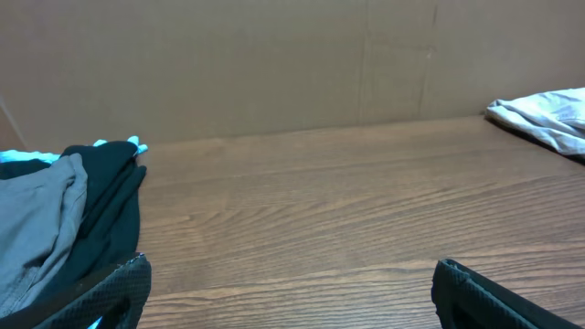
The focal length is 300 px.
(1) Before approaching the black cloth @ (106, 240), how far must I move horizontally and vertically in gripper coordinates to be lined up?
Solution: 20.9 centimeters left, 14.8 centimeters down
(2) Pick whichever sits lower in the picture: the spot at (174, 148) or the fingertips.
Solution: The fingertips
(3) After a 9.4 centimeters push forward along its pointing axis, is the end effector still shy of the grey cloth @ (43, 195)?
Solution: Yes
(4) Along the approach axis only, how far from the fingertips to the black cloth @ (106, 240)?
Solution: 18.6 centimeters
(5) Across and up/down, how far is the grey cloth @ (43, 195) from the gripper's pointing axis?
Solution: 30.4 centimeters left, 11.7 centimeters down
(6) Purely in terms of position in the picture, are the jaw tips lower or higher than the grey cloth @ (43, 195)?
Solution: Lower
